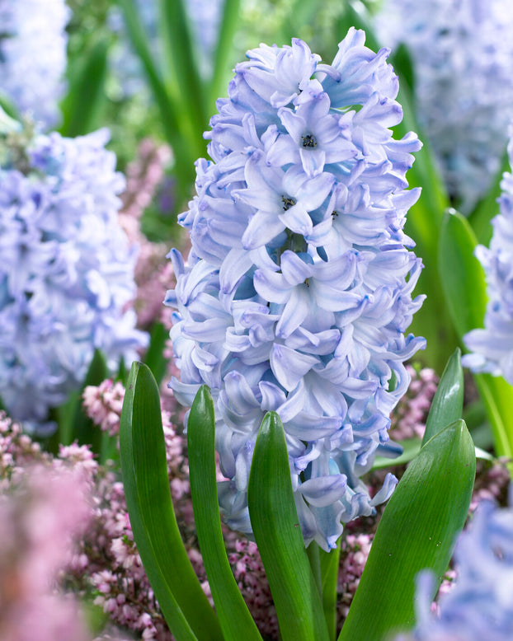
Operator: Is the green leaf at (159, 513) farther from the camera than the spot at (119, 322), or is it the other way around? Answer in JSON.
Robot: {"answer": "spot at (119, 322)"}
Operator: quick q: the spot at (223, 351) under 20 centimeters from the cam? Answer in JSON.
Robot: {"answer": false}
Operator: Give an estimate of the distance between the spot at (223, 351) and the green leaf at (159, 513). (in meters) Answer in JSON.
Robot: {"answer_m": 0.055}
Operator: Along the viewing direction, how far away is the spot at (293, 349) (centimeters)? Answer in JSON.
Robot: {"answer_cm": 32.6}
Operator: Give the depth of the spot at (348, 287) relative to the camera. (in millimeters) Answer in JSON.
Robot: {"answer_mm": 329}
